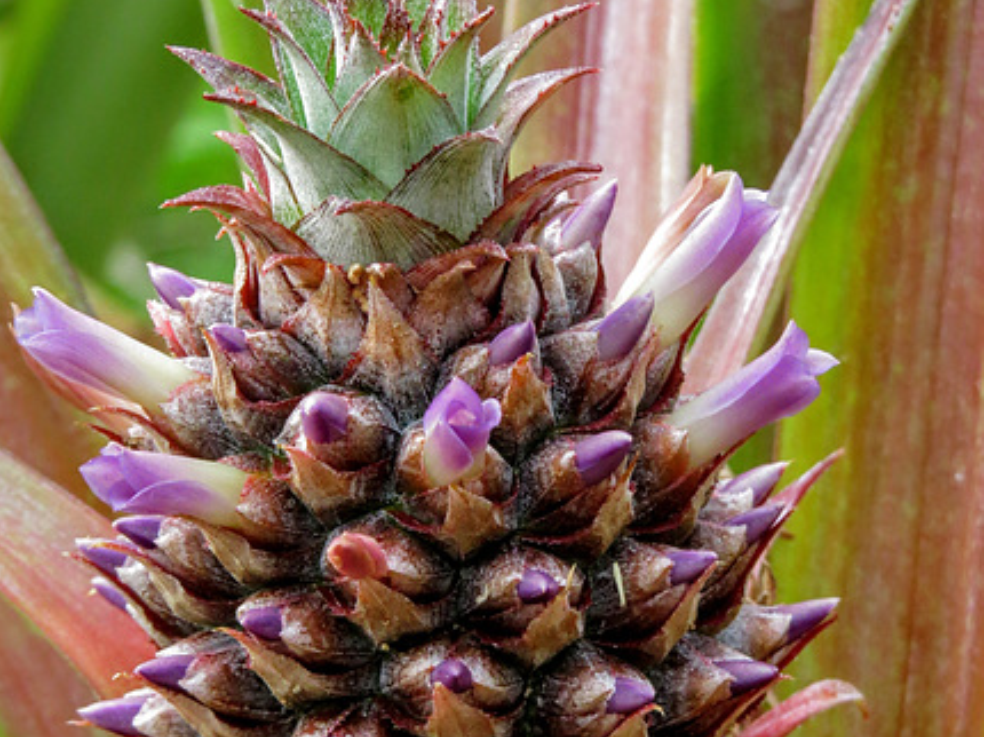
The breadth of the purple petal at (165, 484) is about 6 millimeters.
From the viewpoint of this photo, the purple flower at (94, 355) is 258 millimeters away.
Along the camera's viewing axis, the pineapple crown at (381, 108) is 250 millimeters out.
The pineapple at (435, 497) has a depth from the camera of 245 millimeters.
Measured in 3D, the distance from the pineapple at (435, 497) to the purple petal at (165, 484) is 29 millimeters.
